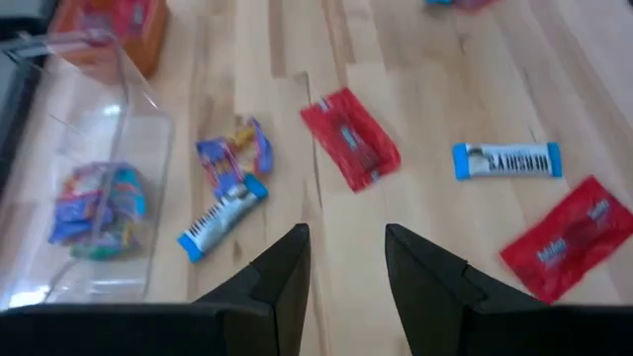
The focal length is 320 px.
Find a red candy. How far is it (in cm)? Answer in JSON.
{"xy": [351, 148], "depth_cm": 31.9}
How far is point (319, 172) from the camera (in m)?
0.320
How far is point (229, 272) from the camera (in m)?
0.293
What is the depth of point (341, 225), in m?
0.296
